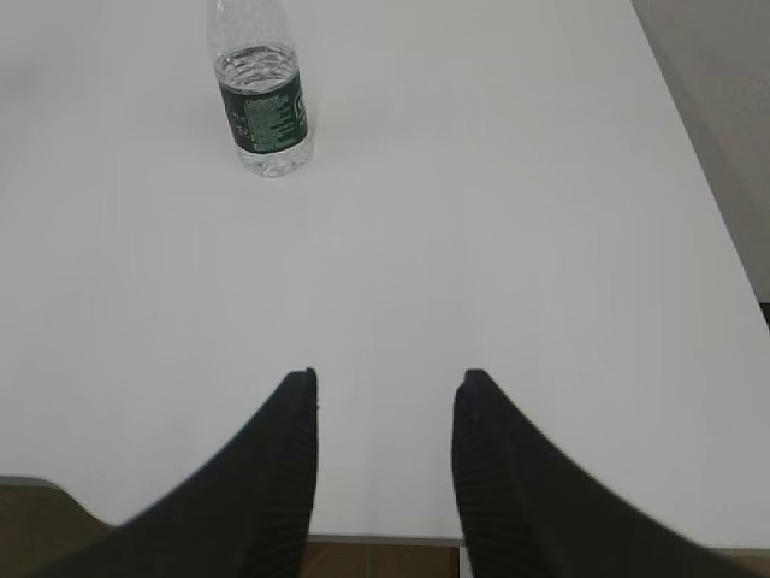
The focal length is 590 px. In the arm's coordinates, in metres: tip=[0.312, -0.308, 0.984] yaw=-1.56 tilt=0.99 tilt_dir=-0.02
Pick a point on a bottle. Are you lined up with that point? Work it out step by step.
Bottle: at (261, 95)
Going straight down, the gripper lands at: (358, 544)
Offset right in the image ~ -0.070 m
Offset up in the image ~ 0.280 m
Image right, in the arm's axes = (cos(yaw), sin(yaw)) = (cos(-1.56), sin(-1.56)) = (0.011, -1.000)
Image up, in the arm's axes = (-sin(yaw), cos(yaw)) = (1.000, 0.011)
Move = offset right * image right + offset up * image up = -0.070 * (0.011, -1.000) + 0.280 * (1.000, 0.011) = (0.279, 0.073) m
Target = tip + move = (0.312, -0.308) + (0.279, 0.073) = (0.591, -0.235) m
Length of the move = sqrt(0.279**2 + 0.073**2) = 0.288 m
Lined up (within 0.02 m)? 0.288 >= 0.02, so no
